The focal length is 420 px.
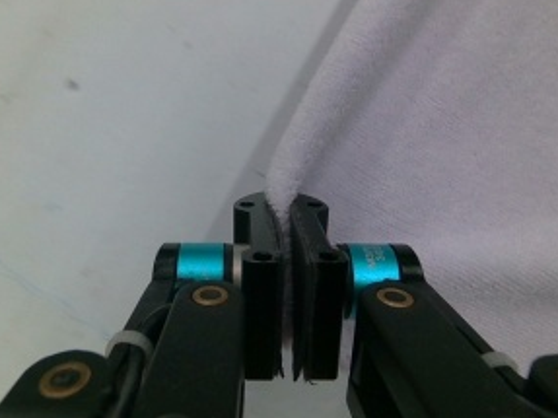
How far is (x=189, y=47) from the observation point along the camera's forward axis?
18.7 centimetres

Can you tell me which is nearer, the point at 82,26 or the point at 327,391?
the point at 327,391

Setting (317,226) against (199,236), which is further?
(199,236)

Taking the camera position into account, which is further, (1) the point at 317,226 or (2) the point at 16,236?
(2) the point at 16,236

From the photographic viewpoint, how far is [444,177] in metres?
0.166

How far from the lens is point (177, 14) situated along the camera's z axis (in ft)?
0.624

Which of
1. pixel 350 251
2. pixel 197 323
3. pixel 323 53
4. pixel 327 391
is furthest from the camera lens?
pixel 323 53

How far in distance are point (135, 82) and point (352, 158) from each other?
4.07 inches

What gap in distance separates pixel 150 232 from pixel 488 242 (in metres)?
0.130

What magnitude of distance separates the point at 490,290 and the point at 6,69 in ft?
0.759

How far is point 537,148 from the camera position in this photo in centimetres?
16.5

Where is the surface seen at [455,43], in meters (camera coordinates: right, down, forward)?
(0.068, -0.064, 0.170)

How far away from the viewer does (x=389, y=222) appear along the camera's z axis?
16.6 cm

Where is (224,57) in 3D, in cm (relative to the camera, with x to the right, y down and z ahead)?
(-2.4, -6.7, 18.5)

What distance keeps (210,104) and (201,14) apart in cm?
4.4

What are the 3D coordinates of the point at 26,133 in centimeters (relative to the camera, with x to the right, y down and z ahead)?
(-12.0, -3.6, 18.8)

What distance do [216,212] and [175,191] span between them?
0.021m

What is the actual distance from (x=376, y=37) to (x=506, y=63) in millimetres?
55

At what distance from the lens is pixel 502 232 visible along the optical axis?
0.158 metres

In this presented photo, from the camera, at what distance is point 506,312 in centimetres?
15.3

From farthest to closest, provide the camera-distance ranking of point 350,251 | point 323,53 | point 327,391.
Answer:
point 323,53, point 327,391, point 350,251

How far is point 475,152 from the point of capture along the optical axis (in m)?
0.167

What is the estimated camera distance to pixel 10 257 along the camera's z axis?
179 mm
